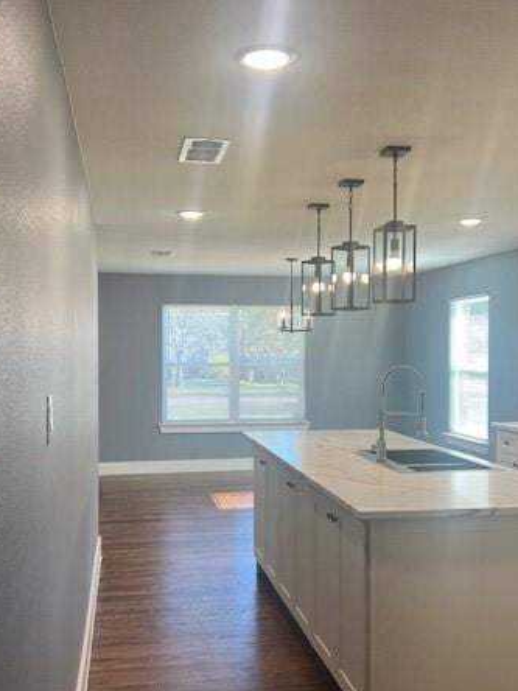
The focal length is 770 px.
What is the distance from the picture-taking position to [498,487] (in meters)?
3.16

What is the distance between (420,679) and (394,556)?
1.49 ft

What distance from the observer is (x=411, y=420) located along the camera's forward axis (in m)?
9.50

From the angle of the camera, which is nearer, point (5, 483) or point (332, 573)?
point (5, 483)

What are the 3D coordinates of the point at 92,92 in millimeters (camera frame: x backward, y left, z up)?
(-2409, 521, 791)

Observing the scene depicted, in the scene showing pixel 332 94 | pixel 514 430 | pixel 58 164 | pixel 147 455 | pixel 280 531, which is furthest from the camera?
pixel 147 455

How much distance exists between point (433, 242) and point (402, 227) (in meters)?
3.13

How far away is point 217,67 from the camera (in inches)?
86.8

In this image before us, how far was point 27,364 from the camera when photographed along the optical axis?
1.39m

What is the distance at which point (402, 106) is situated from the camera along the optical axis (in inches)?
102

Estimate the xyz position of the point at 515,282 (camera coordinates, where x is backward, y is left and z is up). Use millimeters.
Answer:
(-6560, -2178, 535)

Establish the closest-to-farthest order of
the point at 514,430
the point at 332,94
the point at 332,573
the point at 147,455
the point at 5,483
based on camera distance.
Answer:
the point at 5,483
the point at 332,94
the point at 332,573
the point at 514,430
the point at 147,455

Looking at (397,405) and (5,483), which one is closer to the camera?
(5,483)

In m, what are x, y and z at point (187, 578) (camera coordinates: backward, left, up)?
(-4.90, 0.46, -1.48)

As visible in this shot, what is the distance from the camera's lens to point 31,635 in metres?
1.50

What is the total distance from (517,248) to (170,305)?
13.4 feet

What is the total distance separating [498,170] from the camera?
11.6 ft

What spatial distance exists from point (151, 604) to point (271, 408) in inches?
197

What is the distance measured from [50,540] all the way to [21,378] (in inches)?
26.9

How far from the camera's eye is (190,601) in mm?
4447

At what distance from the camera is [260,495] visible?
16.0 ft

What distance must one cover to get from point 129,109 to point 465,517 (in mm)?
1864

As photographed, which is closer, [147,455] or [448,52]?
[448,52]
